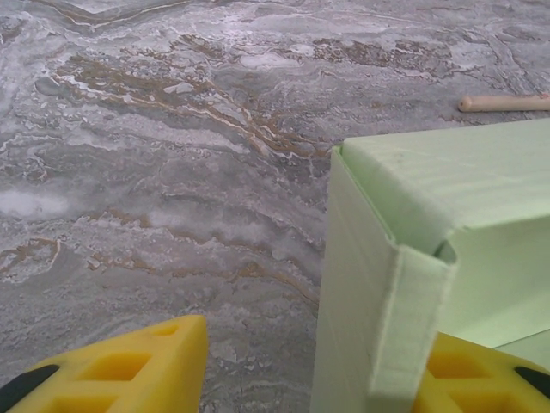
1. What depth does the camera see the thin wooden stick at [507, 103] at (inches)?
About 9.3 inches.
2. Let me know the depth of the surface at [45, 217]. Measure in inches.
About 5.5 inches.
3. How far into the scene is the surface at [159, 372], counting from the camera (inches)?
About 2.4 inches.
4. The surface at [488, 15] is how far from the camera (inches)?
About 12.5 inches.
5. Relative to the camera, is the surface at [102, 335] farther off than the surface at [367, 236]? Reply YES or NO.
YES.
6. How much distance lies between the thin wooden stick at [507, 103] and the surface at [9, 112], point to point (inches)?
About 12.0 inches.
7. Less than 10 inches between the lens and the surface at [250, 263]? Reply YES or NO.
YES.
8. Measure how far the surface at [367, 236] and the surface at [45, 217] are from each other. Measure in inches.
About 5.5 inches.
